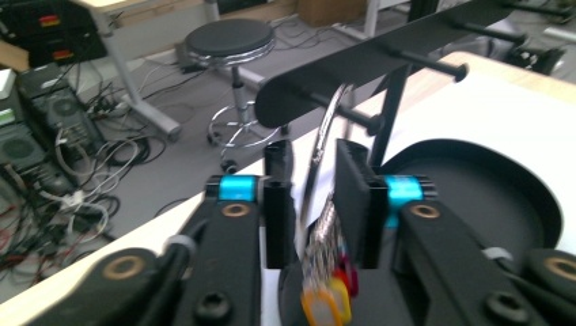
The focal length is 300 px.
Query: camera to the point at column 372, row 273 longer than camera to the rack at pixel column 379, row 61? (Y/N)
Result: Y
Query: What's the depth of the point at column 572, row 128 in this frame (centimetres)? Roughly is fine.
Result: Roughly 39 centimetres from the viewpoint.
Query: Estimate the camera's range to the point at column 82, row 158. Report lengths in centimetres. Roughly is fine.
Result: About 132 centimetres from the camera.
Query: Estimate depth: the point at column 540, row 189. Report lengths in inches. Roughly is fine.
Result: 11 inches from the camera.
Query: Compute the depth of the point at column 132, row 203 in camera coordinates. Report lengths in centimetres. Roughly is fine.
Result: I'd estimate 114 centimetres.
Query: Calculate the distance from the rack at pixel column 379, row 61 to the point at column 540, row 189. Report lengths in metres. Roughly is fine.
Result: It's about 0.25 metres.
